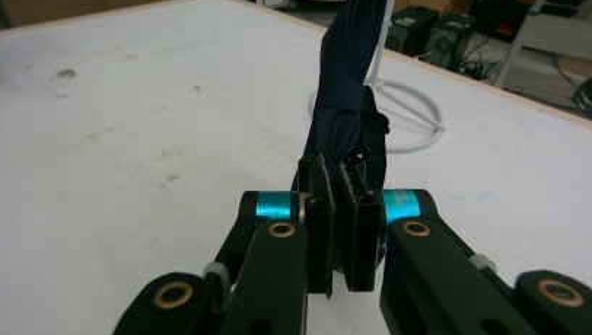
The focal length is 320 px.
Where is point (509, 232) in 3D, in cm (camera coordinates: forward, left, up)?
(22.1, -15.0, -4.6)

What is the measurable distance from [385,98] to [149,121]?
0.813 ft

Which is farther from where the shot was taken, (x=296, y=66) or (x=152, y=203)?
(x=296, y=66)

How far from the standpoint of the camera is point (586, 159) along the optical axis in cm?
28.8

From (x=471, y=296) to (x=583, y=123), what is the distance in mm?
450

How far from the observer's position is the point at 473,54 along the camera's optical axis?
6.921 ft

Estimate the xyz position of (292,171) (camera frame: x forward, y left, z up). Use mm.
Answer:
(258, 3, -3)

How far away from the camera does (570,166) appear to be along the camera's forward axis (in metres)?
0.28

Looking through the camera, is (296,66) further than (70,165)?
Yes

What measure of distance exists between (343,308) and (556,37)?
188.7 centimetres

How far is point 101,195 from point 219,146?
0.318 ft

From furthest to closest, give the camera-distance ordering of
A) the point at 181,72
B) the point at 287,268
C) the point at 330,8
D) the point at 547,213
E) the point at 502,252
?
1. the point at 330,8
2. the point at 181,72
3. the point at 547,213
4. the point at 502,252
5. the point at 287,268

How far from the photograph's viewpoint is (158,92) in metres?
0.34

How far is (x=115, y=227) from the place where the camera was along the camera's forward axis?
0.21 m

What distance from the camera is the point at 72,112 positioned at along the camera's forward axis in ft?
1.00

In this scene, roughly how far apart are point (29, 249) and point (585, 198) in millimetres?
397

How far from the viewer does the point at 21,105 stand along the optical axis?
1.015 ft

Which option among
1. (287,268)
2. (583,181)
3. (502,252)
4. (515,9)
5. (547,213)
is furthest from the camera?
(515,9)

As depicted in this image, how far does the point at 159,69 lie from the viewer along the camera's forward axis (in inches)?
15.06

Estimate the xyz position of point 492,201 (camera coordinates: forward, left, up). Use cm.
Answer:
(24.3, -15.1, -2.6)

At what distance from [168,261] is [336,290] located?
0.335 ft

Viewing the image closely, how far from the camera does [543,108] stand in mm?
381

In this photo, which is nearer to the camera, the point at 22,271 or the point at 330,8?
the point at 22,271
